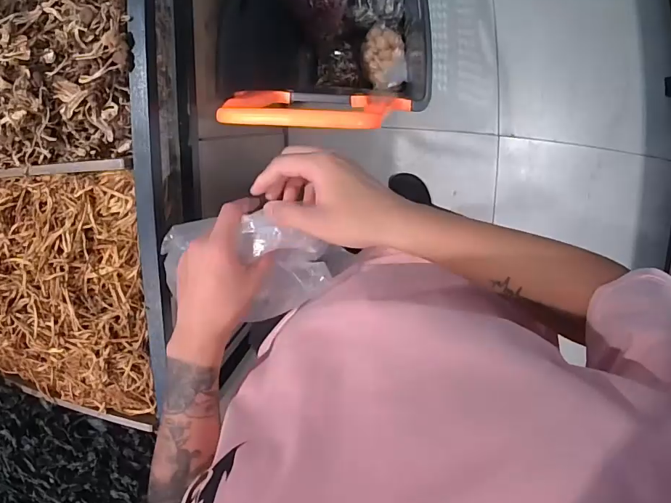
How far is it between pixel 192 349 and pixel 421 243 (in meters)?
0.218

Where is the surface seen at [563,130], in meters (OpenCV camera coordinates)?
(0.805, -0.388, 1.337)

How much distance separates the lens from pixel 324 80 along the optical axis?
1.212m

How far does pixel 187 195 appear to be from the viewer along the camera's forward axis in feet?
2.265

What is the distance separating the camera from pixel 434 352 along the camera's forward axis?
0.842 ft

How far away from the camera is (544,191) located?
1.365m

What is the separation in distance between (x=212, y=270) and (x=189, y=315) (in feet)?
0.158

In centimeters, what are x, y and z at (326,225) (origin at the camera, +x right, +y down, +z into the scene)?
(-0.7, -2.0, 35.1)

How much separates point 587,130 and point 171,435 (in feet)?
5.105

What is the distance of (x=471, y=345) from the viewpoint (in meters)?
0.244

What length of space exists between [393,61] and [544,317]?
907 mm

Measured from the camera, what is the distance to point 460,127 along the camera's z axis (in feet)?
4.308

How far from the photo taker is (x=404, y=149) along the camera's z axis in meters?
1.350

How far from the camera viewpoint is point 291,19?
112.8 centimetres

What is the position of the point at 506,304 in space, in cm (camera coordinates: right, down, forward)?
(15.4, 4.6, 37.4)

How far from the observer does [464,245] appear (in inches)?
13.86
